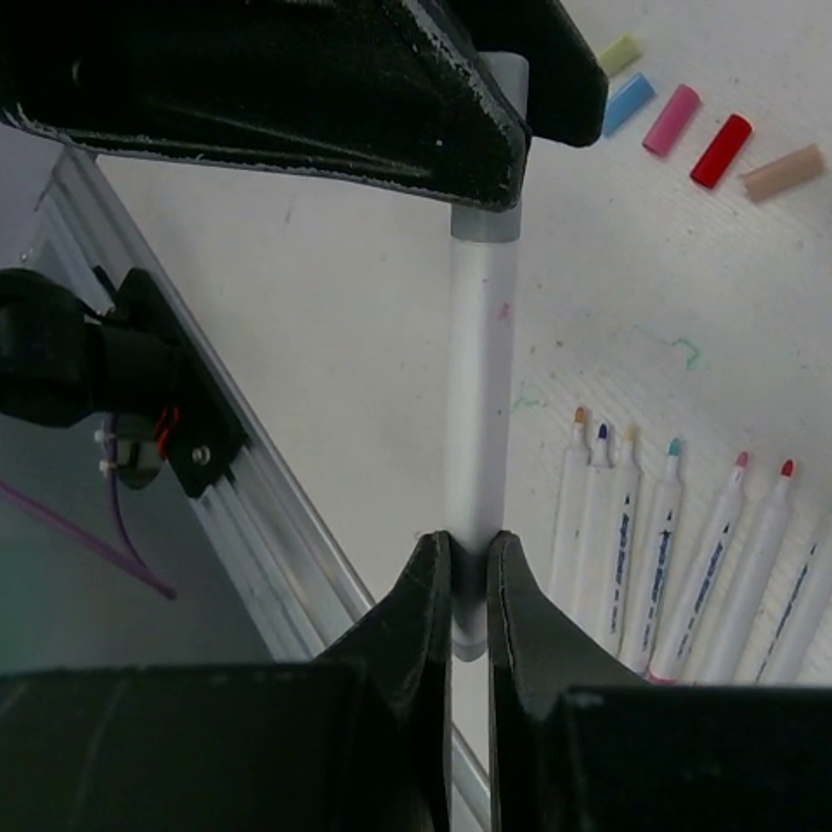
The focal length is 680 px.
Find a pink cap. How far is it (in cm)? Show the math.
Position in the image: (683, 103)
Opposite edges: (652, 151), (692, 91)
Apparent size = sqrt((692 - 652)**2 + (151 - 91)**2) = 72 px
Physical size ~ 3.1 cm
Depth = focal length * physical size / apparent size = 680 * 3.1 / 72 = 29.3 cm
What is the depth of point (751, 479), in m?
0.292
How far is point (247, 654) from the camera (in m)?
0.471
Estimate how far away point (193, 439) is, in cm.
50.0
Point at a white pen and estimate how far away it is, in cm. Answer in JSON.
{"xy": [676, 640], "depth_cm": 30.3}
